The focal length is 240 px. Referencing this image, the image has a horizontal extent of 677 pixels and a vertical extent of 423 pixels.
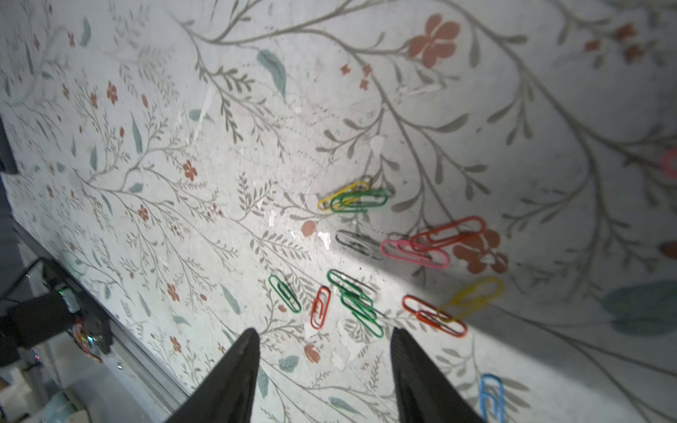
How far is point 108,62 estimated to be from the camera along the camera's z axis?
0.613 ft

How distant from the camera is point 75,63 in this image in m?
0.212

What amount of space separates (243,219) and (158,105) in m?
0.101

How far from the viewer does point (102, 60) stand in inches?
7.52

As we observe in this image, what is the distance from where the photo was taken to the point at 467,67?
0.268 feet

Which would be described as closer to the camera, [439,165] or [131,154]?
[439,165]

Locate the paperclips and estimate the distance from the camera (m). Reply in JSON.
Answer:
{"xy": [357, 303], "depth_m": 0.126}

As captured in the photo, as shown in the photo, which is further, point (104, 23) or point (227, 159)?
point (104, 23)

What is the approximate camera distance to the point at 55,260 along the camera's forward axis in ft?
1.303

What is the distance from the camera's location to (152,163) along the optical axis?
0.190 m

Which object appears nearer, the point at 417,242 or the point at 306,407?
the point at 417,242

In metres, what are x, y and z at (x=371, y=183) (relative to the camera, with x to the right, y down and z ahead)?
(0.020, -0.010, 0.108)

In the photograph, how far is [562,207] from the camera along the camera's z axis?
7.8cm

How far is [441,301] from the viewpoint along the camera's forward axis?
0.343ft

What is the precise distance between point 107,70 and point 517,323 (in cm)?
30.6

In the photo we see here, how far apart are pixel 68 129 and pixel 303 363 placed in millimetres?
327

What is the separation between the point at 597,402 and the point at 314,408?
14.5 cm

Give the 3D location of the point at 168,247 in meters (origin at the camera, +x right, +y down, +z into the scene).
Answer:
(-0.140, 0.033, 0.208)
